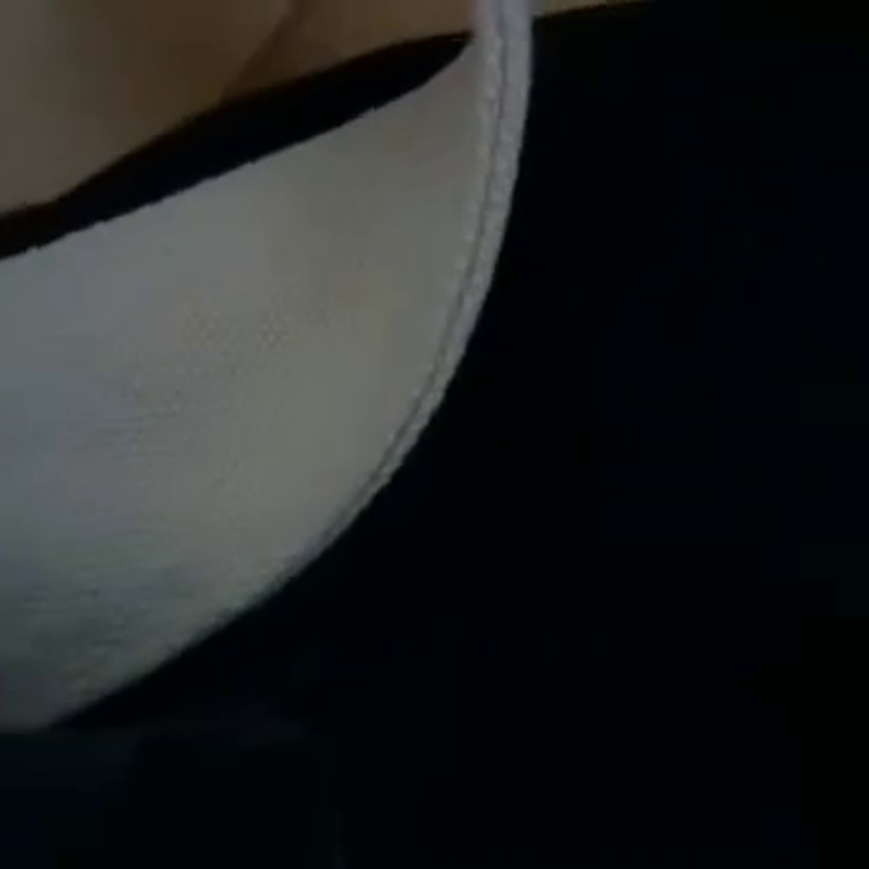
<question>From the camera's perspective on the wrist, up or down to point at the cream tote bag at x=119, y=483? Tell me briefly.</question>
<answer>It's up.</answer>
